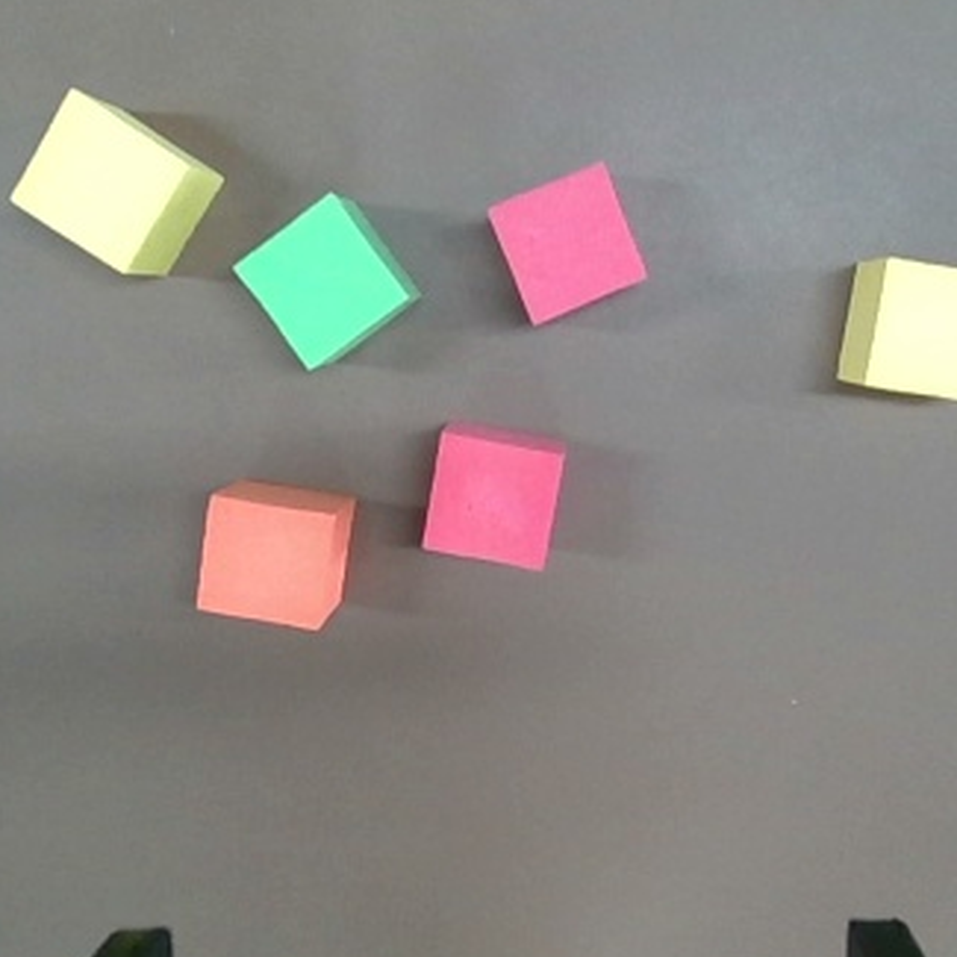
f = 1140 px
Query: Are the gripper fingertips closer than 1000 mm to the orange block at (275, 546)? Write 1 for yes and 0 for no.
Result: 1
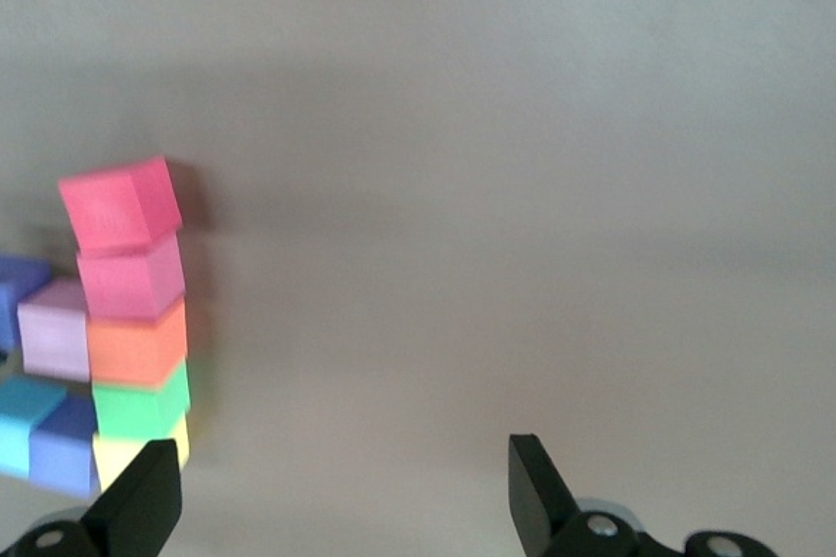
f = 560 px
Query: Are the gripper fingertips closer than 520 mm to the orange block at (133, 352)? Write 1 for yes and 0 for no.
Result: 1
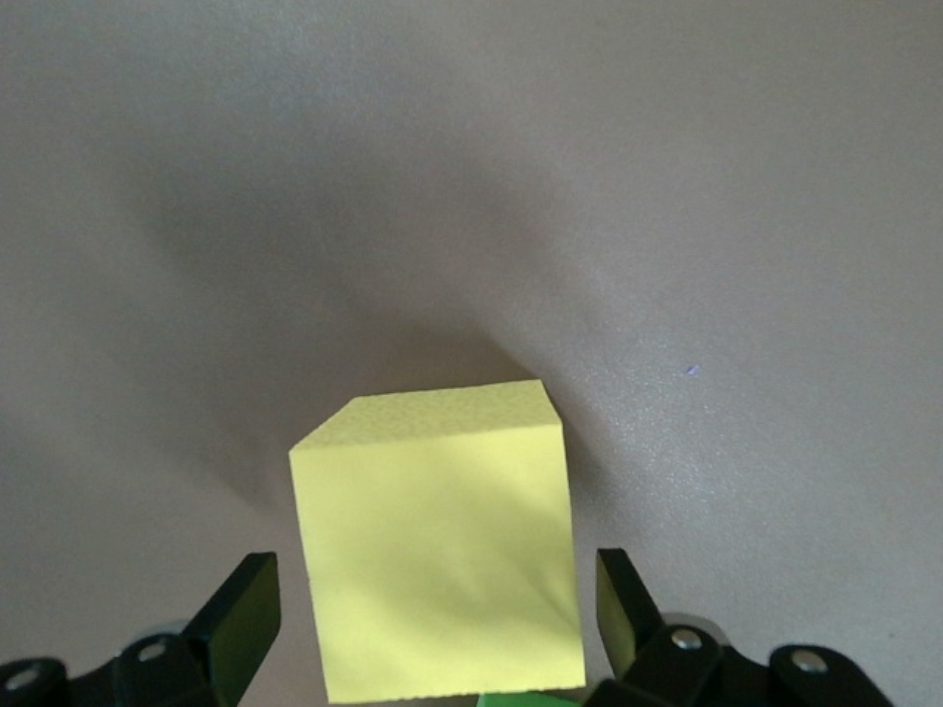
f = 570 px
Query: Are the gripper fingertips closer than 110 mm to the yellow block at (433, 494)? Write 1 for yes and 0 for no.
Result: 1
